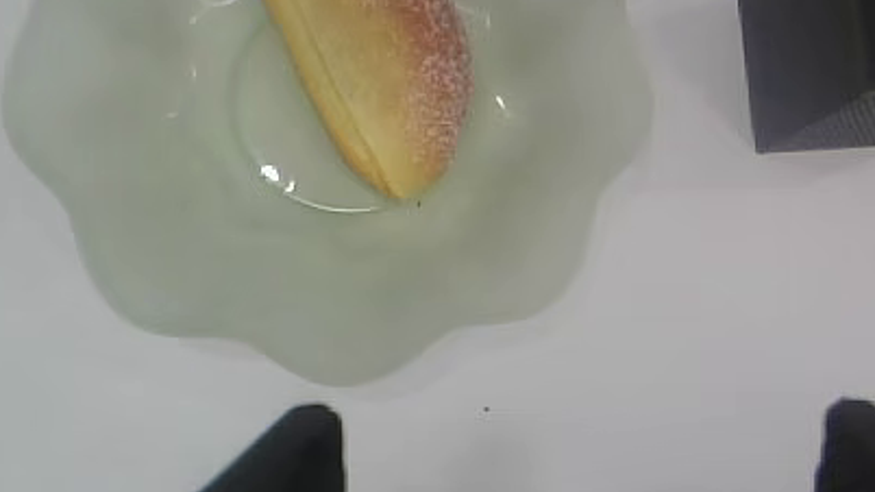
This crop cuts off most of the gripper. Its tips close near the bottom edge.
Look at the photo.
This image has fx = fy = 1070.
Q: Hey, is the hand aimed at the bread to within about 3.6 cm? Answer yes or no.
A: No.
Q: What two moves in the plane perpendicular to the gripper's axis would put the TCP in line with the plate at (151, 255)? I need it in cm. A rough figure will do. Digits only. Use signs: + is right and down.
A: (-14, 8)
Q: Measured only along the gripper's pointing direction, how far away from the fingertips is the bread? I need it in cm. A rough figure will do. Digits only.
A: 26
